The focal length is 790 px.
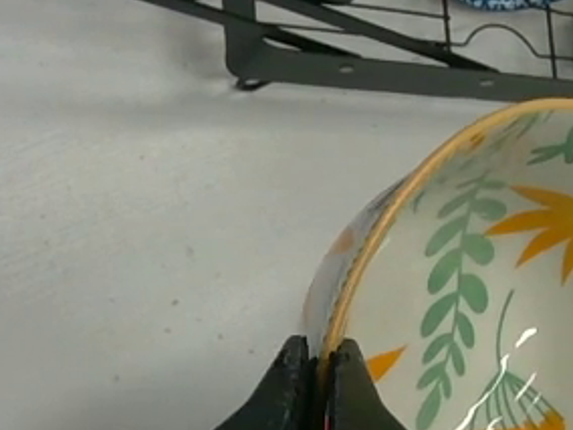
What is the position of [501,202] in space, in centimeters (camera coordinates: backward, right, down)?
(-19.0, 5.3, -0.3)

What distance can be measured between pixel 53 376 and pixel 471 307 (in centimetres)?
27.1

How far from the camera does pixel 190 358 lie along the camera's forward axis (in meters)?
0.431

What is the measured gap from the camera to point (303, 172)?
1.570ft

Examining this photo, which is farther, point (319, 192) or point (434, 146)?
point (434, 146)

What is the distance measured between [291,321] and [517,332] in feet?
0.886

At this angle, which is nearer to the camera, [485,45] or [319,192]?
[319,192]

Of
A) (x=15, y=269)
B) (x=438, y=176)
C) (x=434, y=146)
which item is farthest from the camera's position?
(x=434, y=146)

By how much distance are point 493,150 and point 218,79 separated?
1.004 ft

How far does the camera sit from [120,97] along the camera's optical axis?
1.444 ft

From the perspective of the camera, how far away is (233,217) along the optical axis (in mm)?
455

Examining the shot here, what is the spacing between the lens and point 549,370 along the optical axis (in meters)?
0.194

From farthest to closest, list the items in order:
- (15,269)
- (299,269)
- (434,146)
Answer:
1. (434,146)
2. (299,269)
3. (15,269)

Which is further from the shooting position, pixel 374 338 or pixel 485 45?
pixel 485 45

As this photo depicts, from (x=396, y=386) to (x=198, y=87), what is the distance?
12.06 inches

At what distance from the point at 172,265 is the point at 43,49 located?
0.430 feet

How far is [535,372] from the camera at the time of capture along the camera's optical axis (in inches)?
7.66

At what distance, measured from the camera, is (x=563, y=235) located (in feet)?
0.632

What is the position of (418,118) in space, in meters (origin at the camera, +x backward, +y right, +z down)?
(-0.520, 0.088, -0.064)

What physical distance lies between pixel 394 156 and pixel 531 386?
323mm

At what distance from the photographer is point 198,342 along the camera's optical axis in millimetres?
435

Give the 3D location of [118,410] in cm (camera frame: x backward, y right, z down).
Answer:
(-41.2, -8.7, 10.2)

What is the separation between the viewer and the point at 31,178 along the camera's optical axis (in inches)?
16.32
